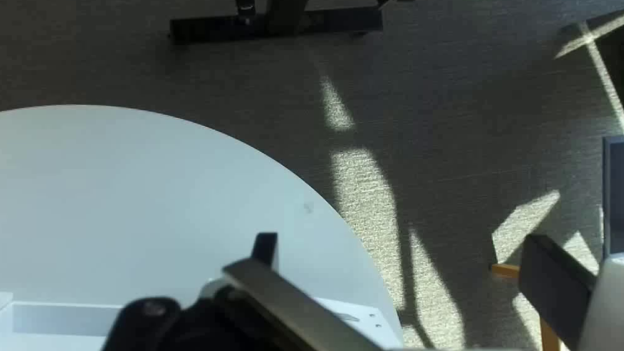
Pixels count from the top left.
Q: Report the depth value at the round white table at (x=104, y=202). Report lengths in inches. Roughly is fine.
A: 25
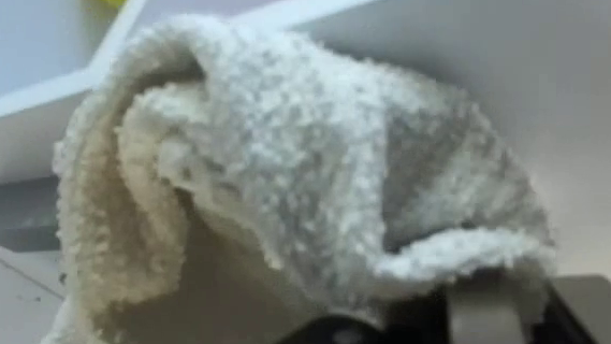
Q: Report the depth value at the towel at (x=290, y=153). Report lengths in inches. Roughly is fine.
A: 5
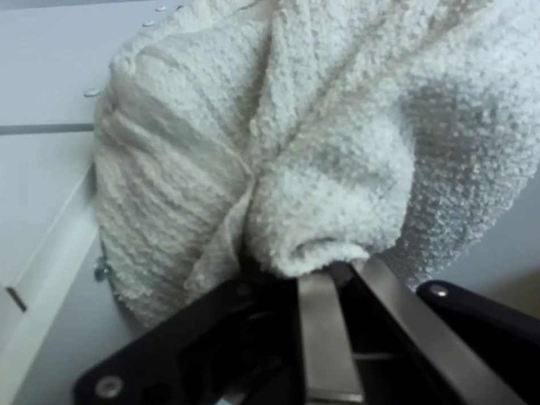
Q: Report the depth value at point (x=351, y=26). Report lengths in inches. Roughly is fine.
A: 5
